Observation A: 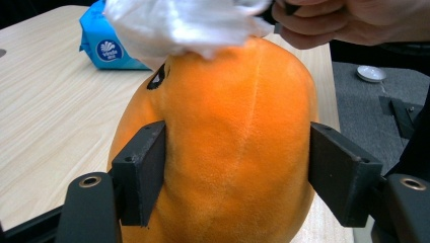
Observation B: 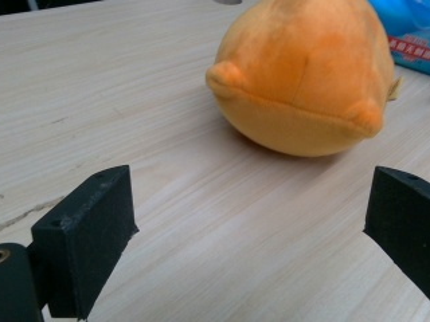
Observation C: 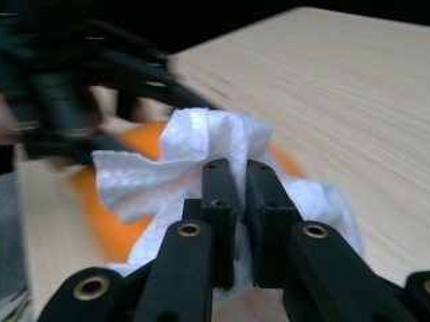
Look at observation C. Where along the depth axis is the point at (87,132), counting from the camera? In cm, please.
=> 13.6 cm
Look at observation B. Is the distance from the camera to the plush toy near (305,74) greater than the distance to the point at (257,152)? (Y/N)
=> N
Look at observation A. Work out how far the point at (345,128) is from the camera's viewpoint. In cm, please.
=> 106.3 cm
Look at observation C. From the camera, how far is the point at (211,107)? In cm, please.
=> 17.5 cm
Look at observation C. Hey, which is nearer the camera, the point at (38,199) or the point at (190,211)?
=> the point at (190,211)
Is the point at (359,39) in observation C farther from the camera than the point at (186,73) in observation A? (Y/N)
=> Y
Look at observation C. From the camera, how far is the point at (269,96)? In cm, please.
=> 36.7 cm
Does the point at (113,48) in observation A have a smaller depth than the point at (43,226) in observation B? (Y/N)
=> N
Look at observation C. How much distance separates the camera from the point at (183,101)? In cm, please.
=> 17.9 cm
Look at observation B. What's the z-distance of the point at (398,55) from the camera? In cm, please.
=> 33.7 cm
